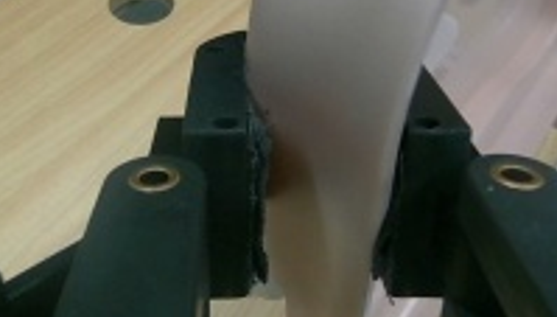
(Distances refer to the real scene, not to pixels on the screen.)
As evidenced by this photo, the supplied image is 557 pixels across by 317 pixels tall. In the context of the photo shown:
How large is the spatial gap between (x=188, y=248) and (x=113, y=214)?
0.037 ft

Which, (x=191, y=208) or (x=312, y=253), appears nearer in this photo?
(x=191, y=208)

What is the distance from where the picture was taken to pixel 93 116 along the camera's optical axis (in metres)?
0.385

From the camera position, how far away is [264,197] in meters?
0.093

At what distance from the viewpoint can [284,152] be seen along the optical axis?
9.4cm

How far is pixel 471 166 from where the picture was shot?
83mm

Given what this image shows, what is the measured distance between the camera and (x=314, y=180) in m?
0.092

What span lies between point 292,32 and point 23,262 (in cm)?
28.4

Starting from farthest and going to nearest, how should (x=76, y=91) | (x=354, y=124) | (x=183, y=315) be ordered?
(x=76, y=91), (x=354, y=124), (x=183, y=315)

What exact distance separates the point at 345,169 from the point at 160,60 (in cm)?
35.1

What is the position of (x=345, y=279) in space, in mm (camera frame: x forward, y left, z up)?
(97, -10, -19)

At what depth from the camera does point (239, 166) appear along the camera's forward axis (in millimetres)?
85

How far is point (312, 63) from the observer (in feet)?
0.277

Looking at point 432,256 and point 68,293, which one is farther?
point 432,256

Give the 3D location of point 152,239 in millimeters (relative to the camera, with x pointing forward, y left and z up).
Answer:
(67, 14, -9)

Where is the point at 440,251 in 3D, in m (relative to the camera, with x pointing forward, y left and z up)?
(0.092, -0.024, -0.013)

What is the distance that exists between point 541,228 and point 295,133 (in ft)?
0.118

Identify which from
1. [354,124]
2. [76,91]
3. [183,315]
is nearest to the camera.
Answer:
[183,315]

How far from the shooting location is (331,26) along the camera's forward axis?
81mm

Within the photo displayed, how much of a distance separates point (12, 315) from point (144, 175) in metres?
0.023

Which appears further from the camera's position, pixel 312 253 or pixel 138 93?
pixel 138 93

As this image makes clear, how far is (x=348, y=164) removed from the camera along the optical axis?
3.43 inches
